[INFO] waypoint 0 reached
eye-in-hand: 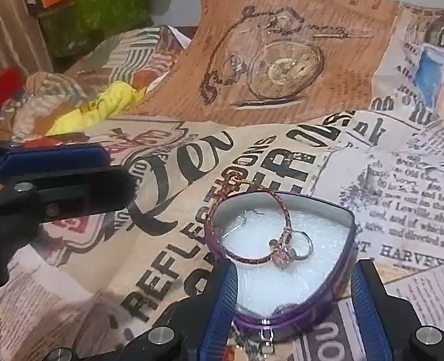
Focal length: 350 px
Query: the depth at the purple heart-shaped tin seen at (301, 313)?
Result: About 18 cm.
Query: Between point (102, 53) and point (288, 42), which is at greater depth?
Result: It's point (102, 53).
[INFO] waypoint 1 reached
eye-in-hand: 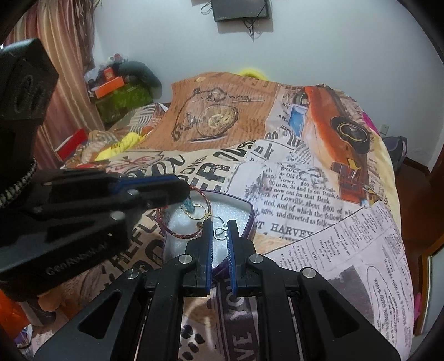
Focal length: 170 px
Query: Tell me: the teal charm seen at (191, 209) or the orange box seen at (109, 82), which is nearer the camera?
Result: Going with the teal charm.
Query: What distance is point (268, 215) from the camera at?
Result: I'd estimate 19 cm.
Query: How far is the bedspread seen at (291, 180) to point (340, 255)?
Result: Best guess: 12 cm.
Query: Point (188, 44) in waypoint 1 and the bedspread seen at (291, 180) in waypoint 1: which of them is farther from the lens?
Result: The more distant is point (188, 44) in waypoint 1.
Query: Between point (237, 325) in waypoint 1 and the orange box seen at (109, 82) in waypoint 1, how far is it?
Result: About 166 cm, straight-line.
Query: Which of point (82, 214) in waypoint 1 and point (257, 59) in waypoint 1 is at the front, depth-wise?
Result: That's point (82, 214) in waypoint 1.
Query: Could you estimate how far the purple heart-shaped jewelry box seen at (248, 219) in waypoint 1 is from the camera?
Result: Approximately 16 cm.
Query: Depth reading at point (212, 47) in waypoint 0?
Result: Somewhere near 62 cm.
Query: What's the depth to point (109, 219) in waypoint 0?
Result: Looks like 32 cm.
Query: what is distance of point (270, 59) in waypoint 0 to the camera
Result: The depth is 56 cm.
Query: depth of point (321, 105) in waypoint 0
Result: Estimated at 46 cm.
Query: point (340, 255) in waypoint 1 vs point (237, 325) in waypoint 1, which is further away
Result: Point (340, 255) in waypoint 1, by depth.
